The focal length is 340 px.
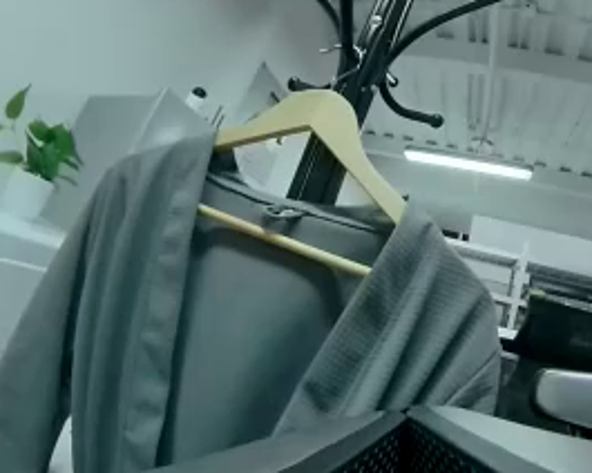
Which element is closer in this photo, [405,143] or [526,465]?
[526,465]

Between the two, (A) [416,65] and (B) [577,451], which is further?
(A) [416,65]

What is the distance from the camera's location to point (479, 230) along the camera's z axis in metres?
3.396

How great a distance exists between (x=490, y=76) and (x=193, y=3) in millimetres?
1711

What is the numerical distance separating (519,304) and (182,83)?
2.890 m

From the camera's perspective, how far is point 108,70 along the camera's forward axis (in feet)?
4.307

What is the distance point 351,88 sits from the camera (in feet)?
1.229

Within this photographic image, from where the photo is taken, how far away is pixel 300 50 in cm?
201.2

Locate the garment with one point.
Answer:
(193, 326)

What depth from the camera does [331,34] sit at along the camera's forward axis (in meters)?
2.235

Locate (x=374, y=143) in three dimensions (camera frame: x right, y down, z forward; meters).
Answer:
(0.828, -1.029, 3.555)

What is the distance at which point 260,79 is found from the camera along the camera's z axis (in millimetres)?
1819

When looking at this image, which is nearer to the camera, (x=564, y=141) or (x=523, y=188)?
(x=564, y=141)

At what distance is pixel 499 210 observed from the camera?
121.01 inches

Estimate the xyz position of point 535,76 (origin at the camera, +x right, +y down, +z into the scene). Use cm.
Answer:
(137.9, -99.1, 155.5)

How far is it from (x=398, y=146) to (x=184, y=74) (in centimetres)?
246.0

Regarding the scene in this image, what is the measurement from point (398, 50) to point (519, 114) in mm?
2523

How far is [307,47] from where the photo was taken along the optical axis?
206.7 centimetres
